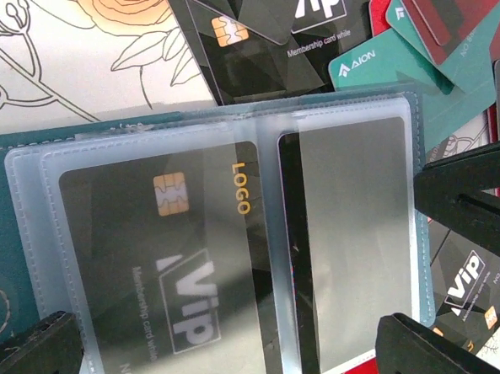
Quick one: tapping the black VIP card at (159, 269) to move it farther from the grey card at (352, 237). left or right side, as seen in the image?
Right
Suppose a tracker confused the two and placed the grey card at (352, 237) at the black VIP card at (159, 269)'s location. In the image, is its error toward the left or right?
Left
